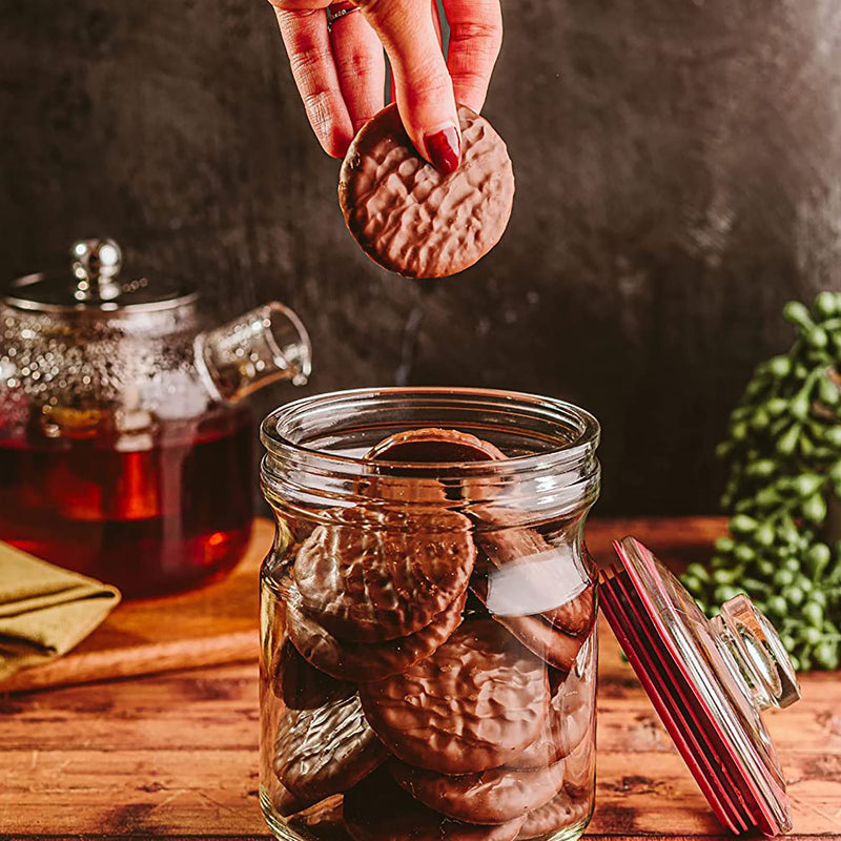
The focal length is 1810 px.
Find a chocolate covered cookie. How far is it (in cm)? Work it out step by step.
Pixel: (463, 703)
Edges: (376, 731), (545, 674)
Apparent size = sqrt((545 - 376)^2 + (731 - 674)^2) = 178 px
Real size: about 5.7 cm
Distance = focal length * real size / apparent size = 1810 * 5.7 / 178 = 58.0 cm
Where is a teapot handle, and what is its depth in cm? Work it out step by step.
Pixel: (253, 352)
Edges: (199, 371), (307, 334)
Apparent size = sqrt((307 - 199)^2 + (371 - 334)^2) = 114 px
Real size: about 5.3 cm
Distance = focal length * real size / apparent size = 1810 * 5.3 / 114 = 84.1 cm
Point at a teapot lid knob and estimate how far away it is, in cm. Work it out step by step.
Pixel: (96, 268)
Edges: (96, 239), (96, 298)
Apparent size = 298 - 239 = 59 px
Real size: about 2.7 cm
Distance = focal length * real size / apparent size = 1810 * 2.7 / 59 = 82.8 cm
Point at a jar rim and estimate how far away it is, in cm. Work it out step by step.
Pixel: (474, 395)
Edges: (260, 430), (600, 430)
Apparent size = 600 - 260 = 340 px
Real size: about 12.0 cm
Distance = focal length * real size / apparent size = 1810 * 12.0 / 340 = 63.9 cm
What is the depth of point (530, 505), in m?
0.603
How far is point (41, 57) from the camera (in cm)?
91.4
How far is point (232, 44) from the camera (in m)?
0.915
